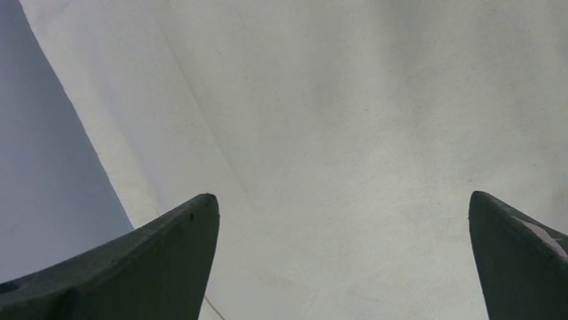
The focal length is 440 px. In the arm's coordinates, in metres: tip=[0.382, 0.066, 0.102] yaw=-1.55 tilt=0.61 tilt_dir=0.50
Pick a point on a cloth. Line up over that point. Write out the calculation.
Cloth: at (338, 64)
Where the gripper would land: (393, 129)
Error right in the image ~ -0.029 m
Error up in the image ~ 0.033 m
Image right, in the arm's axes = (cos(yaw), sin(yaw)) = (cos(-1.55), sin(-1.55)) = (0.021, -1.000)
Image up, in the arm's axes = (-sin(yaw), cos(yaw)) = (1.000, 0.021)
Move = error right * image right + error up * image up = -0.029 * (0.021, -1.000) + 0.033 * (1.000, 0.021) = (0.032, 0.030) m
New position = tip + move = (0.382, 0.066) + (0.032, 0.030) = (0.414, 0.096) m
Distance to move = sqrt(0.032**2 + 0.030**2) = 0.044 m
Lined up before the move (within 0.02 m)? 0.044 >= 0.02, so no
